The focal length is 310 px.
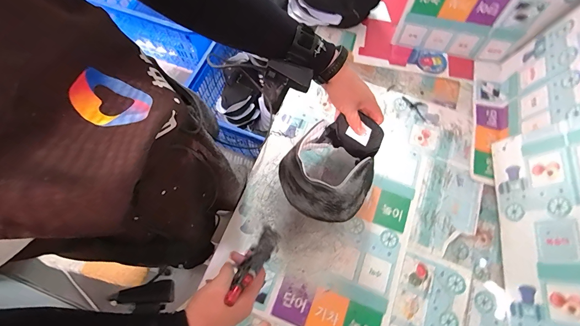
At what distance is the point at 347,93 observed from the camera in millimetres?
496

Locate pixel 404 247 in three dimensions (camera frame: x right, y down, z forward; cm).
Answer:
(25.5, 18.9, 68.7)

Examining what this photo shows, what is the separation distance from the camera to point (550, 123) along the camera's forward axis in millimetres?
682

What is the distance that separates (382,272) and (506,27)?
0.70 m

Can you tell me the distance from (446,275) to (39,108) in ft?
2.43

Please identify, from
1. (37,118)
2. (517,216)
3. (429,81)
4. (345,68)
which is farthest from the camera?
(429,81)

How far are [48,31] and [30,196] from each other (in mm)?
134

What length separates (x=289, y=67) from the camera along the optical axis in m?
0.46

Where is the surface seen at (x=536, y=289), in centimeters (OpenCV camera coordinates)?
(49.3, 25.3, 61.5)

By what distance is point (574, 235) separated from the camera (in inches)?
22.90

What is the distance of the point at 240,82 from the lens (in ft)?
4.83

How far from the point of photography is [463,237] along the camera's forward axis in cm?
70.9

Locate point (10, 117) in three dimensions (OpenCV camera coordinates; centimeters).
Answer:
(-19.8, -3.2, 21.9)

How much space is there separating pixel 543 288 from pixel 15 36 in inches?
33.95

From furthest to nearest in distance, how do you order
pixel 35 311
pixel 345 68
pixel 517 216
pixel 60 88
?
pixel 517 216
pixel 345 68
pixel 35 311
pixel 60 88

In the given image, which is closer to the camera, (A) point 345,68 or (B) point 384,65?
(A) point 345,68

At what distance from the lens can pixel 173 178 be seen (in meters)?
0.45

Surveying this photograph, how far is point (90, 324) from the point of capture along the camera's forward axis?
0.39 m

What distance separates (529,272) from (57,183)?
80.8 centimetres

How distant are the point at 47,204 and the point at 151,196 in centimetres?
20.9

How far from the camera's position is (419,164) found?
0.77 m

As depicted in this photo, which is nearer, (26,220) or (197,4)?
(26,220)

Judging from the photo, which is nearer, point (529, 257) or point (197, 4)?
point (197, 4)
